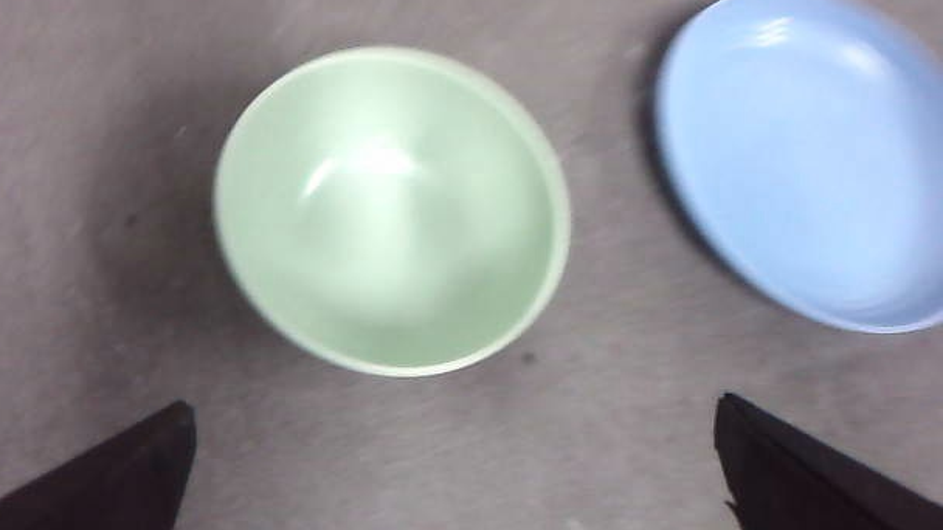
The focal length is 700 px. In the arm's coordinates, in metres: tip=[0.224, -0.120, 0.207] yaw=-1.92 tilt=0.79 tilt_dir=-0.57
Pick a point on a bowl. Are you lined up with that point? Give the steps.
Bowl: at (394, 208)
Spot straight below the gripper: (364, 497)
Gap right in the picture ≈ 0.007 m
Gap up in the picture ≈ 0.130 m
Picture right, in the arm's axes = (cos(yaw), sin(yaw)) = (cos(-1.92), sin(-1.92)) = (-0.342, -0.940)
Picture up, in the arm's axes = (-sin(yaw), cos(yaw)) = (0.940, -0.342)
Move = gap right × picture right + gap up × picture up = 0.007 × (-0.342, -0.940) + 0.130 × (0.940, -0.342) = (0.120, -0.051) m
Goal = tip + move = (0.224, -0.120) + (0.120, -0.051) = (0.344, -0.171) m
Distance to move = √(0.120² + (-0.051)²) = 0.130 m
Lined up (within 0.02 m)? 0.130 ≥ 0.02, so no
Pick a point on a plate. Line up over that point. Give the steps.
Plate: at (811, 157)
Spot straight below the gripper: (364, 497)
Gap right in the picture ≈ 0.237 m
Gap up in the picture ≈ 0.181 m
Picture right, in the arm's axes = (cos(yaw), sin(yaw)) = (cos(-1.92), sin(-1.92)) = (-0.342, -0.940)
Picture up, in the arm's axes = (-sin(yaw), cos(yaw)) = (0.940, -0.342)
Move = gap right × picture right + gap up × picture up = 0.237 × (-0.342, -0.940) + 0.181 × (0.940, -0.342) = (0.089, -0.285) m
Goal = tip + move = (0.224, -0.120) + (0.089, -0.285) = (0.313, -0.405) m
Distance to move = √(0.089² + (-0.285)²) = 0.299 m
Lined up before the move (within 0.02 m)? 0.299 ≥ 0.02, so no
